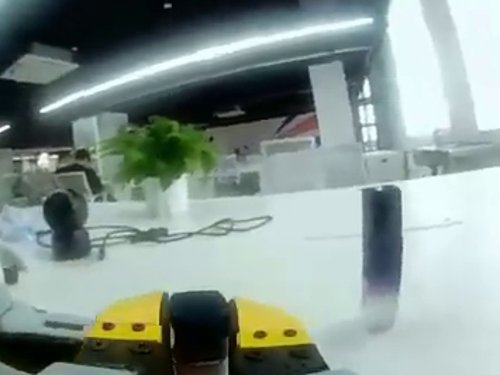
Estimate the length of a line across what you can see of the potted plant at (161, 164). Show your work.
Actual size ≈ 27.0 cm
Opposite edges: (132, 184), (206, 136)
Size in pixels = √((206 - 132)² + (184 - 136)²) = 88 px
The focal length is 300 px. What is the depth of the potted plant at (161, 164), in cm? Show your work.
Distance from the camera = focal length × actual size / size in pixels = 300 × 27.0 / 88 = 92.0 cm
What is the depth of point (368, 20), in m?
3.328
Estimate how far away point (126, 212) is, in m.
1.048
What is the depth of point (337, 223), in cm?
57.3
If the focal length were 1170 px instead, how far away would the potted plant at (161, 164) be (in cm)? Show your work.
Distance from the camera = focal length × actual size / size in pixels = 1170 × 27.0 / 88 = 359.0 cm
